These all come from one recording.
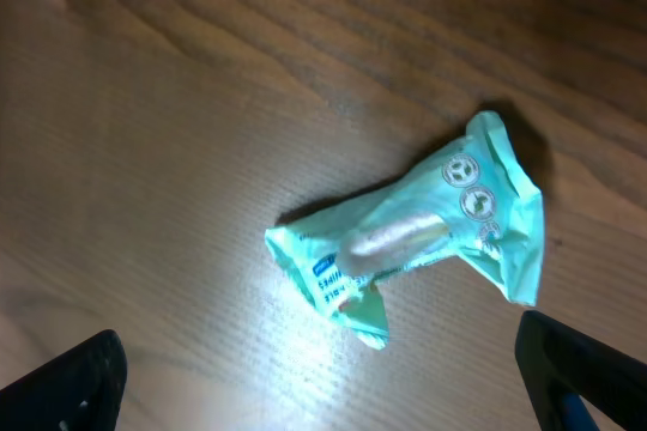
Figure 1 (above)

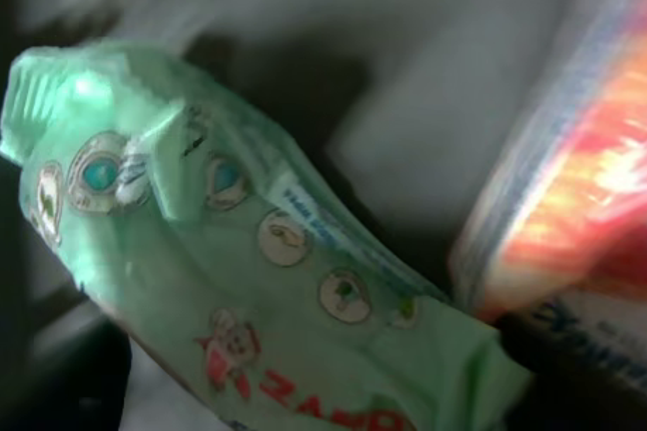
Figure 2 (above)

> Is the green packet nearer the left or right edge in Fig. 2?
left
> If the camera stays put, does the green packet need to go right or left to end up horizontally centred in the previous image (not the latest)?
left
